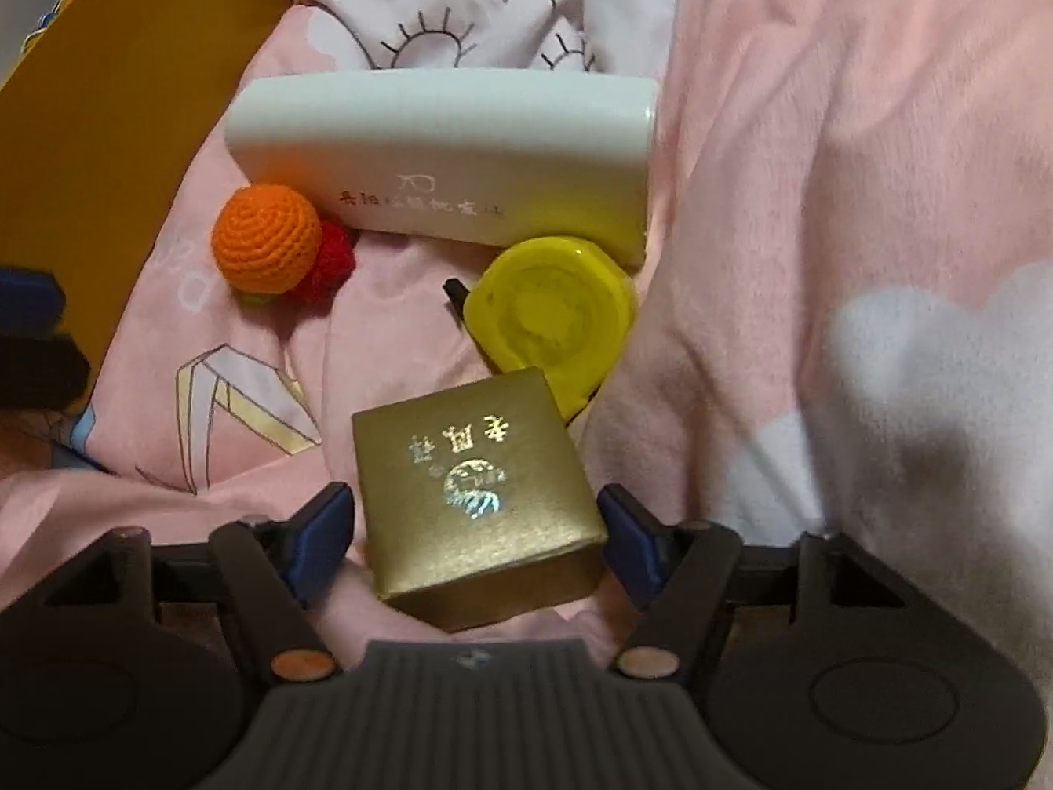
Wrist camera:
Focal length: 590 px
**Can you tell me if the orange crochet ball is right or left of the gold box at pixel (484, 522) in this shot?**
left

**Is the gold box at pixel (484, 522) too wide for the robot's fingers, which open to 70 mm? Answer yes or no.**
no

**quick depth q: does the orange crochet ball need to go farther from the cam or closer to the cam to get to the gold box at pixel (484, 522)?**
closer

**Direction in the image for moving the orange crochet ball to the gold box at pixel (484, 522)? Answer up or down.**
down

